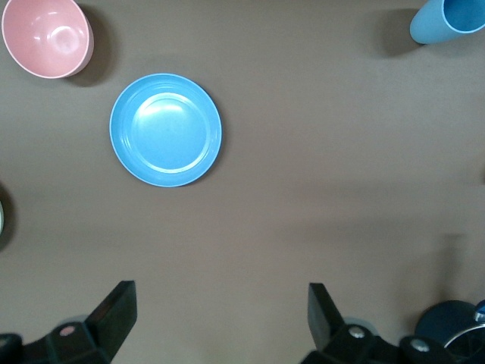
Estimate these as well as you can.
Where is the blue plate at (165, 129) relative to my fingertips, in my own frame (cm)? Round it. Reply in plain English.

To bring the fingertips to the blue plate at (165, 129), the gripper must move 13 cm to the left, 11 cm up and 39 cm forward.

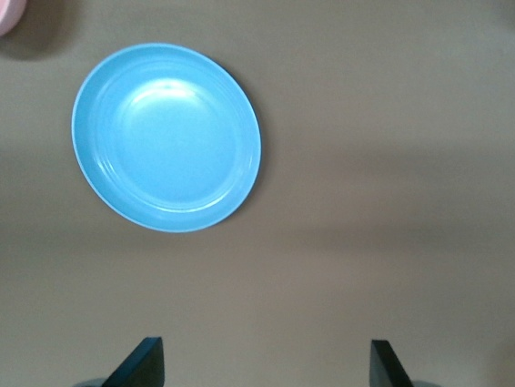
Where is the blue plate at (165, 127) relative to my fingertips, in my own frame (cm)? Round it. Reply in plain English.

To bring the fingertips to the blue plate at (165, 127), the gripper must move 13 cm to the left, 14 cm up and 24 cm forward.

